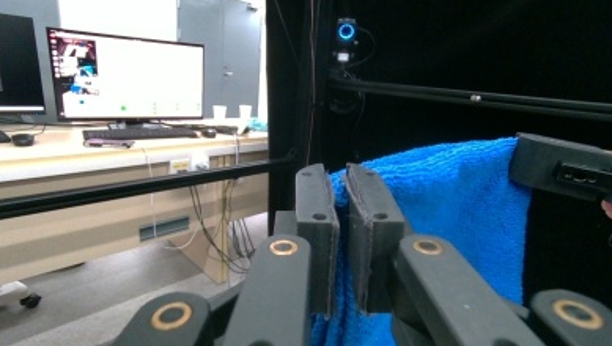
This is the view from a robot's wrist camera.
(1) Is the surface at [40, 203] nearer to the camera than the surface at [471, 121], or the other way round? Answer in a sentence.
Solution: It's the surface at [40, 203].
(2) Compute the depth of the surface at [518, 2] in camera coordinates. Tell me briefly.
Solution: Approximately 95.6cm.
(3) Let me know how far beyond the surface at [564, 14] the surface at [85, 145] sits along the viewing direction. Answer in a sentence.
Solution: It's 31.3cm deeper.
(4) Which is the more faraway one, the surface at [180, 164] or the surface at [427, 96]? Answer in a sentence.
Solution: I'd go with the surface at [180, 164].
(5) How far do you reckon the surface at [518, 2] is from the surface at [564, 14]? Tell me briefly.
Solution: Best guess: 12.1cm.
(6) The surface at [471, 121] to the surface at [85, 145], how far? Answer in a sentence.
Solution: That's roughly 132.4cm.
